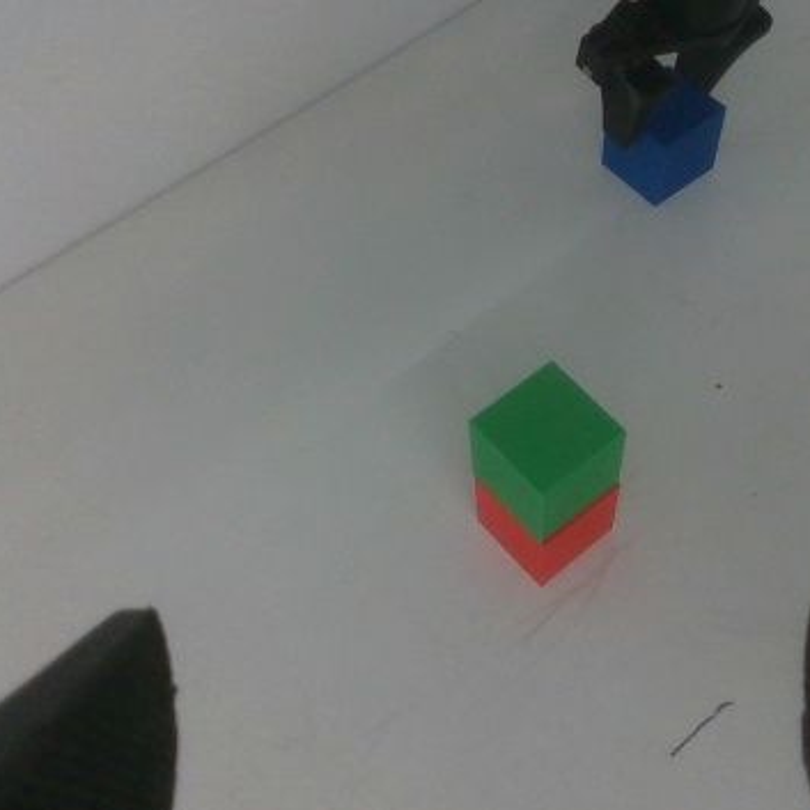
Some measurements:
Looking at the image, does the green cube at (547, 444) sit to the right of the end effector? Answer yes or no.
yes
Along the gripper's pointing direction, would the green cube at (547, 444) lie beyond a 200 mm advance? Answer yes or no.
yes
